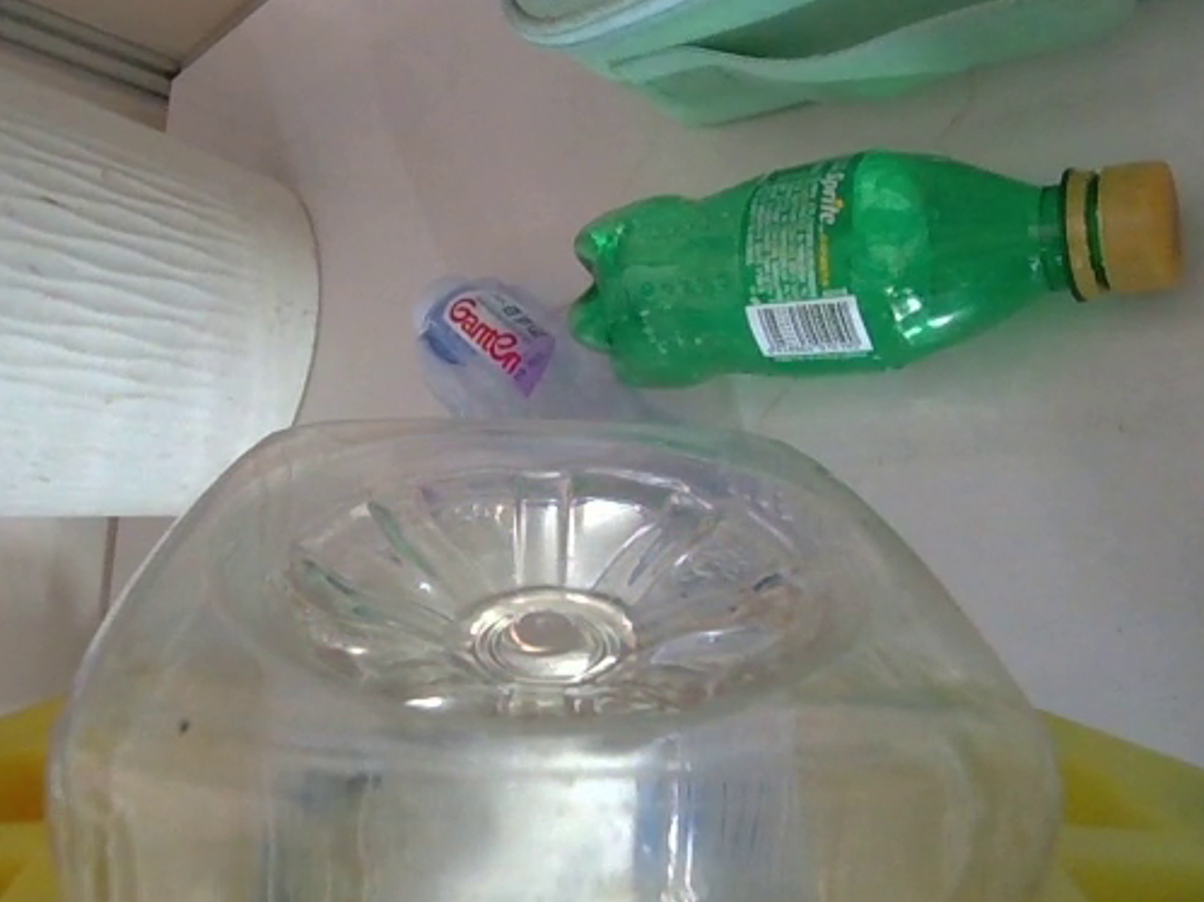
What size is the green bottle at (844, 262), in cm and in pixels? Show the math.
Physical size ≈ 15.0 cm
Edges: (593, 282), (1178, 237)
Apparent size = √((1178 − 593)² + (282 − 237)²) = 587 px
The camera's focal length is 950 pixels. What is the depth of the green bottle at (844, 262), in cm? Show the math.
Distance = focal length × physical size ÷ apparent size = 950 × 15.0 ÷ 587 = 24.3 cm
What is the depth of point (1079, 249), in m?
0.22
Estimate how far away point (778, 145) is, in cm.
32.9
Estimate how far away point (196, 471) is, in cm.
51.6
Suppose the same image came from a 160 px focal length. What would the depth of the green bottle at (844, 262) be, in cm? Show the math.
Distance = focal length × physical size ÷ apparent size = 160 × 15.0 ÷ 587 = 4.1 cm
